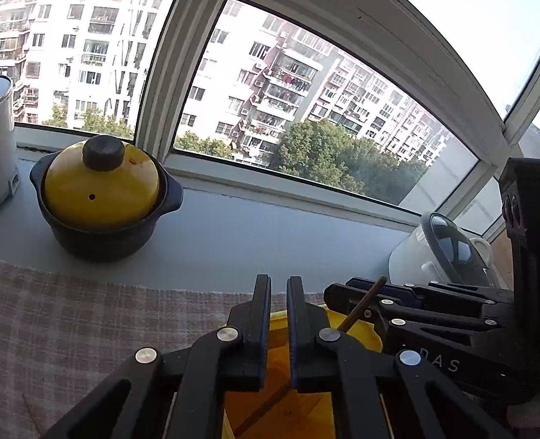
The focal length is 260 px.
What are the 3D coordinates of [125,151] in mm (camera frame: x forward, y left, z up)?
(251, 160, 74)

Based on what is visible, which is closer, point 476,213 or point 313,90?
point 313,90

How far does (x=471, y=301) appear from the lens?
0.127 metres

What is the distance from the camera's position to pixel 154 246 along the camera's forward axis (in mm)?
321

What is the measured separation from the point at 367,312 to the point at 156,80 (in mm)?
378

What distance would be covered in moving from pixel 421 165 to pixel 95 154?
714 mm

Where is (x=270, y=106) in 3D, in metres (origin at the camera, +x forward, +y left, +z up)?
(0.422, 0.000, 0.195)

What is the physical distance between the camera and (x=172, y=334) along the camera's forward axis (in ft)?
0.819

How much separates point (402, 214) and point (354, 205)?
8.66 inches

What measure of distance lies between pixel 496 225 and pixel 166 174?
1.554 metres

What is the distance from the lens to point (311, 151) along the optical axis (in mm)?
514

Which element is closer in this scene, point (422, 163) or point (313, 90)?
point (313, 90)

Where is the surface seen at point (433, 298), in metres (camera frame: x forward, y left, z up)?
(0.147, -0.110, -0.054)

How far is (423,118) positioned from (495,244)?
109.8 centimetres

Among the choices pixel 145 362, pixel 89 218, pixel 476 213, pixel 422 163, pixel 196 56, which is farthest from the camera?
pixel 476 213

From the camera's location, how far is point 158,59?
0.292 metres

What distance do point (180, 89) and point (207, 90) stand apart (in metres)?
0.056

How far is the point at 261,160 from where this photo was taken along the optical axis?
1.651ft

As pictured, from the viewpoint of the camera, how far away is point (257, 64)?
0.362m

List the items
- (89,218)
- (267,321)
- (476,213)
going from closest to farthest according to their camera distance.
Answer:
(267,321) → (89,218) → (476,213)

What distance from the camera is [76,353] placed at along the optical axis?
0.594 ft

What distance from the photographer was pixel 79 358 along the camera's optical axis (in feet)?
0.588
